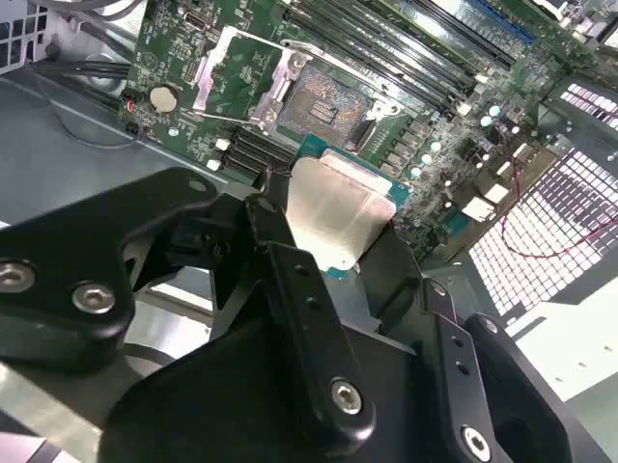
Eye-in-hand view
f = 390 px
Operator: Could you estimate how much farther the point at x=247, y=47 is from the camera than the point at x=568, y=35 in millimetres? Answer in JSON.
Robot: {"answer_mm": 71}
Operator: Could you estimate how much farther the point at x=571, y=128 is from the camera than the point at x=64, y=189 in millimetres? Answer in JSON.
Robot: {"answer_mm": 43}
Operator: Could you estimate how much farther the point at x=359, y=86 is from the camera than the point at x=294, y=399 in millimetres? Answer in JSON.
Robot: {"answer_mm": 224}
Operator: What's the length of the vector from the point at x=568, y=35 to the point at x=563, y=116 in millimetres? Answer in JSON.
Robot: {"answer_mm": 89}
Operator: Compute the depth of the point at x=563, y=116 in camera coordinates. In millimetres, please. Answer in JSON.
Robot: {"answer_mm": 277}
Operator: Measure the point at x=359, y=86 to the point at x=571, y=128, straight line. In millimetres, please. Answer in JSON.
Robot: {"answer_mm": 158}
